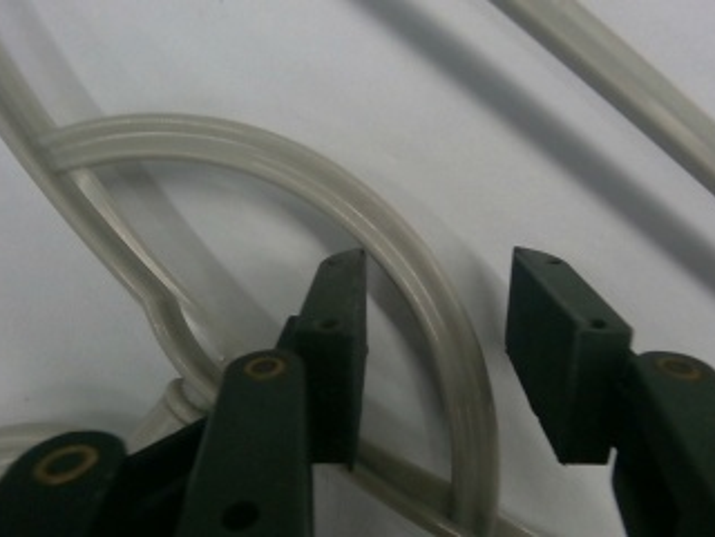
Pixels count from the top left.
Prompt: is point (689, 379) closer than 100 mm to the camera
[a] No
[b] Yes
Response: b

Prompt: is point (258, 36) closer than 65 mm to the camera
[a] Yes
[b] No
Response: b

Prompt: is point (485, 466) closer than 200 mm to the camera
[a] Yes
[b] No
Response: a

Prompt: is point (202, 193) closer than 230 mm to the camera
[a] Yes
[b] No
Response: a

Prompt: is point (110, 287) closer than 70 mm to the camera
[a] No
[b] Yes
Response: a

Prompt: is point (599, 206) closer than 50 mm to the camera
[a] No
[b] Yes
Response: a

